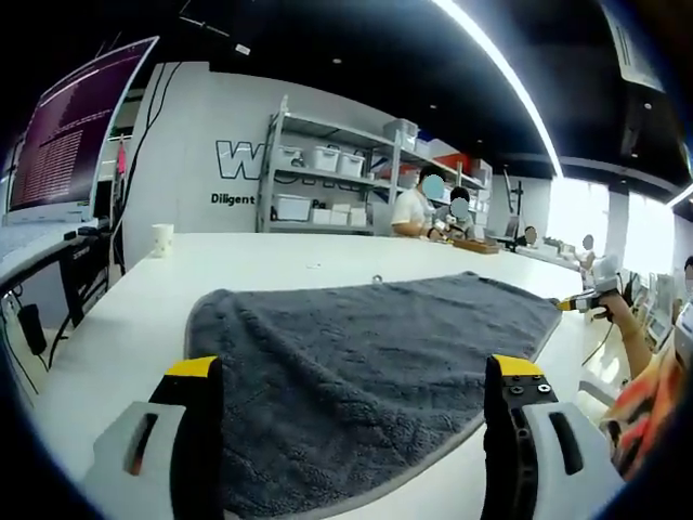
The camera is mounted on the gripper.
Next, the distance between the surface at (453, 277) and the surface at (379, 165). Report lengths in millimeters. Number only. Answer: 3104
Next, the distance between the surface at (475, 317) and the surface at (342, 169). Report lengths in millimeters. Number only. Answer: 2291
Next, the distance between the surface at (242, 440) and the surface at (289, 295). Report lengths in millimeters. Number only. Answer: 262
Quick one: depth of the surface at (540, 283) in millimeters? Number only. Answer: 648
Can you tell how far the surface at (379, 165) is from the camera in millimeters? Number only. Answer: 3287
